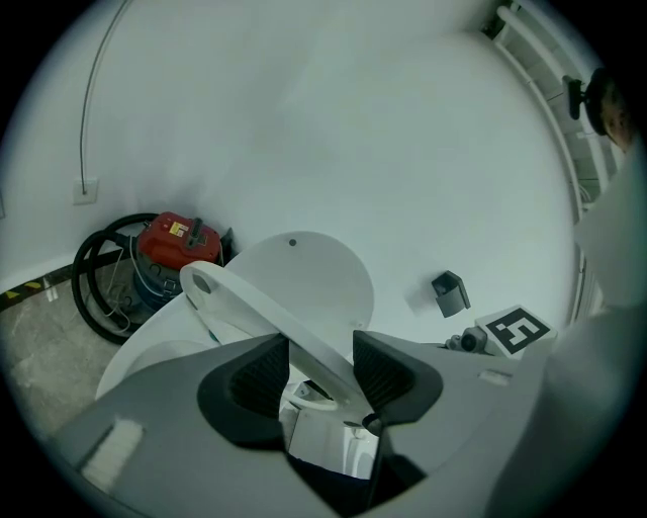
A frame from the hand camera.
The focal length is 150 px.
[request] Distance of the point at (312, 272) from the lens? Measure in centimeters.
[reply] roughly 33.9 cm
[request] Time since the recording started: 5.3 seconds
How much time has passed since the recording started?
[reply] 5.3 seconds have passed since the recording started.
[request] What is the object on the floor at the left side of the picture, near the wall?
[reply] A red vacuum cleaner with a black hose.
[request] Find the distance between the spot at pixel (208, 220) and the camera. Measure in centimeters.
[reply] roughly 71.4 cm
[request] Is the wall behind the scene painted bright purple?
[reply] No, the wall is a pale whitish color.
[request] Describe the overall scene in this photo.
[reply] A fisheye view looks past a gripper with dark jaws toward rounded white objects in a room with pale walls. A red machine with a coiled black hose sits on the floor to the left, and a black-and-white square marker is visible on the right. Part of a person's head appears near the upper right edge.
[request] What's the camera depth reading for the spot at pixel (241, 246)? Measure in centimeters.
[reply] roughly 72.1 cm
